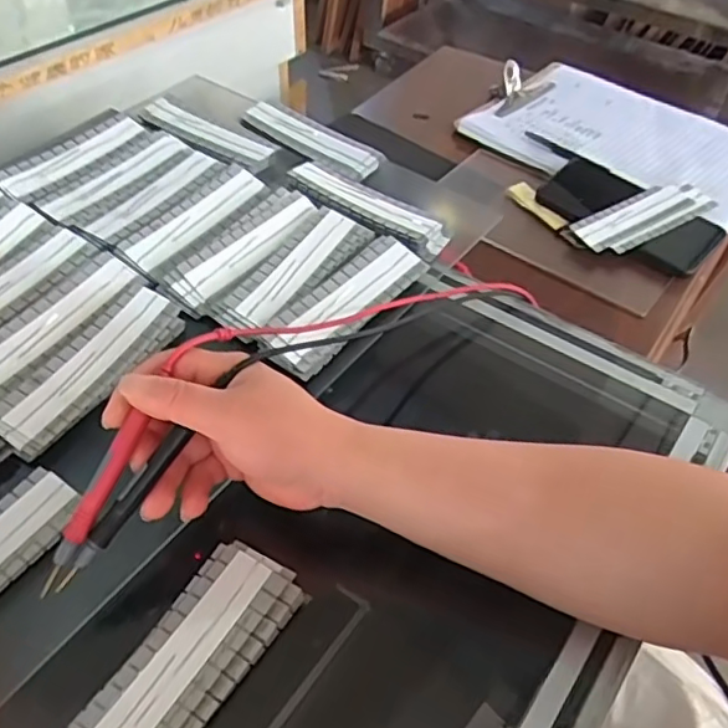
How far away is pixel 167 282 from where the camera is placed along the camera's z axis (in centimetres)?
46.6

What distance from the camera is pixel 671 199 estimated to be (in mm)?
718

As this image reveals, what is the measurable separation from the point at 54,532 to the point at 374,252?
28.2 cm

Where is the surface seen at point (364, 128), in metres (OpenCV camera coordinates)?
(0.000, -0.280, 0.839)

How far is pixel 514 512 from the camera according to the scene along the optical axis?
321 millimetres

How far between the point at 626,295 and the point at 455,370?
0.173 metres

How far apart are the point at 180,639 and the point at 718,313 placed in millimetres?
1581

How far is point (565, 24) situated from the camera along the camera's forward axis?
2.517 m

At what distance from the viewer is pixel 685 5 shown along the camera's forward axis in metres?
2.162

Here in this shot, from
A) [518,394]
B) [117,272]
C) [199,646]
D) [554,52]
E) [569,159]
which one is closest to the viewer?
[199,646]

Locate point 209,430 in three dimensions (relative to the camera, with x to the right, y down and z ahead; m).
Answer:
(-0.071, 0.030, 0.312)

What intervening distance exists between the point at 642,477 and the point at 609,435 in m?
0.330

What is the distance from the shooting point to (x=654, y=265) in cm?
67.4

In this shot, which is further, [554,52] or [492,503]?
[554,52]

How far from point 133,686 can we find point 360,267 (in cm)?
30.2

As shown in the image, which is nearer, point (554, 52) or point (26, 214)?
point (26, 214)

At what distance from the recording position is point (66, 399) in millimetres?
400

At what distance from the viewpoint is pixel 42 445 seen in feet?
1.257

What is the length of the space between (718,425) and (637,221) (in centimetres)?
31.1

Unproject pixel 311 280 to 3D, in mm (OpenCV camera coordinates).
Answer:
(-38, -59, 491)

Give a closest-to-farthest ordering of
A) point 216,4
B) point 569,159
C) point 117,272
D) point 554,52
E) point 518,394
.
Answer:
point 117,272 → point 518,394 → point 216,4 → point 569,159 → point 554,52

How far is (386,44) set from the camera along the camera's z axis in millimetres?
2401

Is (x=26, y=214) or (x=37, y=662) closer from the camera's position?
(x=37, y=662)
